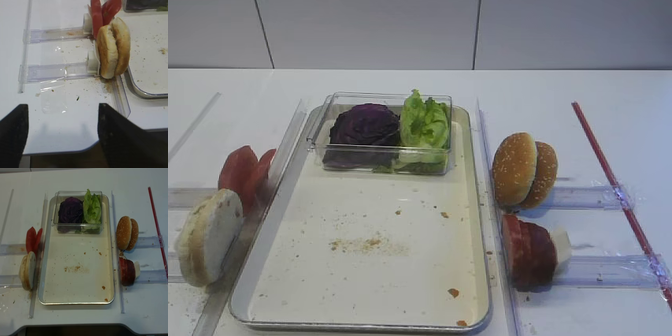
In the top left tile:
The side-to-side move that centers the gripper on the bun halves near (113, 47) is 7.6 centimetres to the right.
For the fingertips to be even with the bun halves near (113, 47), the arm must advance 14.4 centimetres.
